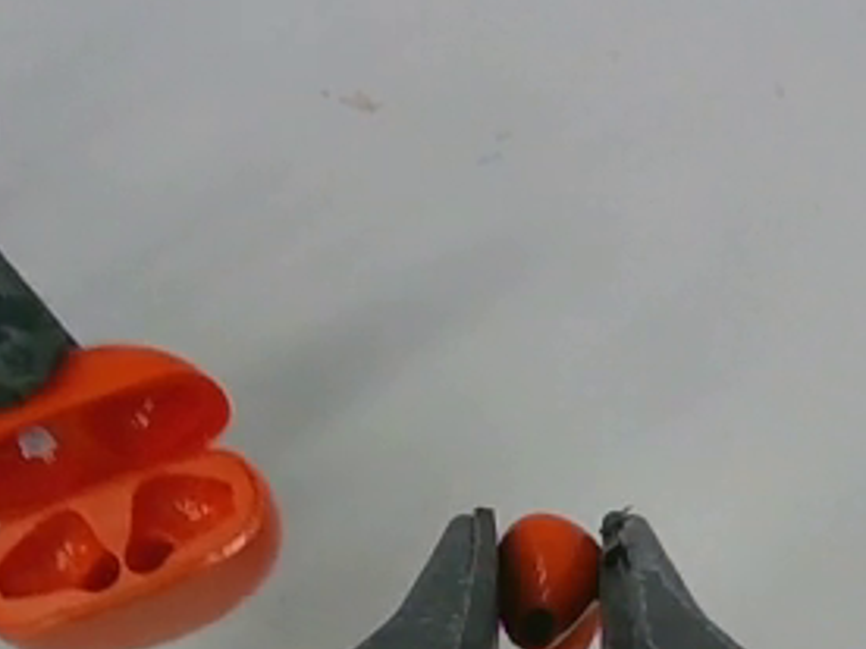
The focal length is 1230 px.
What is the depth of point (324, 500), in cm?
38.2
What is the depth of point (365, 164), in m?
0.480
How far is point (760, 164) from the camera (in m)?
0.469
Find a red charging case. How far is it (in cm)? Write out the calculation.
Location: (136, 534)
Edges: (46, 385), (165, 641)
Span in the image = √((165 - 46)² + (641 - 385)²) = 282 px
Actual span ≈ 4.5 cm
Depth = focal length × actual span / span in the image = 1230 × 4.5 / 282 = 19.6 cm
